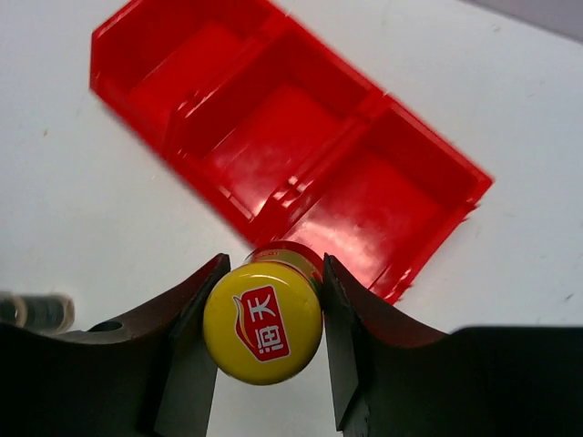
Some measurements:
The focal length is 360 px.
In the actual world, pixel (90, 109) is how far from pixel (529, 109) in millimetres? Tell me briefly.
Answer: Roughly 495 mm in a straight line.
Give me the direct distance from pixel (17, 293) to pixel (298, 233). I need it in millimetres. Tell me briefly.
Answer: The distance is about 292 mm.
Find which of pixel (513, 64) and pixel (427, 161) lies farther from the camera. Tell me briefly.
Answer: The farther one is pixel (513, 64).
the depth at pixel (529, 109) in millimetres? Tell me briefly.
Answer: It's roughly 396 mm from the lens.
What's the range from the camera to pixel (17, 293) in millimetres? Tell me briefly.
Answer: I'd estimate 359 mm.
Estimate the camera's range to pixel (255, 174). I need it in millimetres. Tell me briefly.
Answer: 379 mm or so.
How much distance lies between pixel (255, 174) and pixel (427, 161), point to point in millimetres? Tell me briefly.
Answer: Just about 171 mm.
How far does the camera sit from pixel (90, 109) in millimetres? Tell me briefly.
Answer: That's 400 mm.
